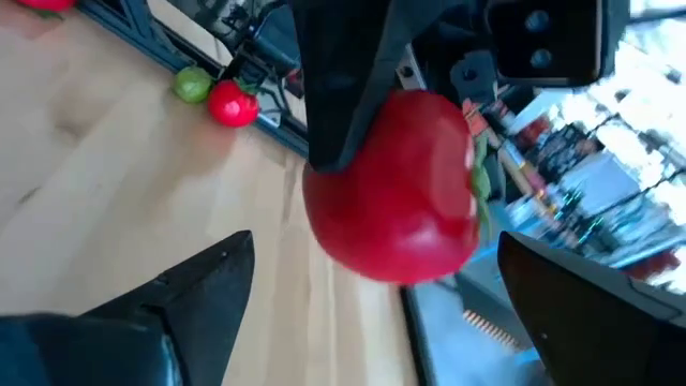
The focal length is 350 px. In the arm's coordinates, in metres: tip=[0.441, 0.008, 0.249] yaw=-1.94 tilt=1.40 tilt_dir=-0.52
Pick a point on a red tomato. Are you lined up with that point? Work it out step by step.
Red tomato: pixel (391, 208)
Where the gripper would land if it went straight down: (375, 252)
Gap right in the image: about -0.011 m, after correcting for the viewing angle (in raw pixels, the point is right of the landing spot)
Gap up in the image: about -0.003 m
Image right, in the arm's axes = (cos(yaw), sin(yaw)) = (cos(-1.94), sin(-1.94)) = (-0.361, -0.933)
Image up, in the arm's axes = (-sin(yaw), cos(yaw)) = (0.933, -0.361)
Move = gap right * image right + gap up * image up = -0.011 * (-0.361, -0.933) + (-0.003) * (0.933, -0.361) = (0.001, 0.011) m
Goal = tip + move = (0.441, 0.008) + (0.001, 0.011) = (0.442, 0.019) m
Distance to move = sqrt(0.001^2 + 0.011^2) = 0.011 m
Lined up (within 0.02 m)? 0.011 < 0.02, so yes
